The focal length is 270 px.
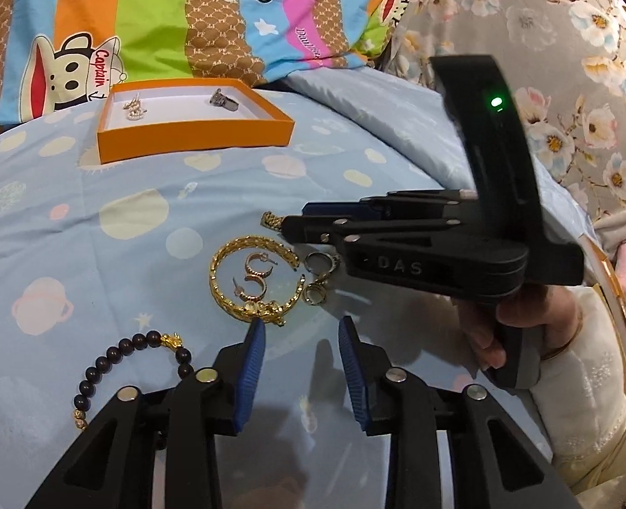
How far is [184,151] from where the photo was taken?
9.03 inches

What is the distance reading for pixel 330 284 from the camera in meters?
0.177

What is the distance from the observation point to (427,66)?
3.050 feet

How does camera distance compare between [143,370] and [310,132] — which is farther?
[310,132]

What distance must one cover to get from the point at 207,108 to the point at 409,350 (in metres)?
0.373

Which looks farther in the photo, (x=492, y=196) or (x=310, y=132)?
(x=310, y=132)

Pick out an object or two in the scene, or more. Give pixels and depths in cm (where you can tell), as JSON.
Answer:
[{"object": "bead bracelet", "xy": [124, 350]}, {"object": "gold bracelet", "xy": [230, 293]}, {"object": "orange box", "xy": [195, 140], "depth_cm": 22.7}]

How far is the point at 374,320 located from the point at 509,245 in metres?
0.098

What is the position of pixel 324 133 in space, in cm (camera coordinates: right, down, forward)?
(1.7, -16.9, 35.6)

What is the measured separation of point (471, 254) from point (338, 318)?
9.0 cm

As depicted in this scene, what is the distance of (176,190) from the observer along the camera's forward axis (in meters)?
0.190

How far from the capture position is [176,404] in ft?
0.198

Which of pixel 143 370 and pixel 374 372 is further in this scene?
pixel 143 370

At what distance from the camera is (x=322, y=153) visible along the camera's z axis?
307 mm

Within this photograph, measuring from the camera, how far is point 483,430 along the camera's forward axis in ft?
0.164

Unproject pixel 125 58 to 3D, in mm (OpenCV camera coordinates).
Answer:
(-335, -356, 306)

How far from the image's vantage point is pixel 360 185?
279 millimetres

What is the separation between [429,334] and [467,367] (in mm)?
41
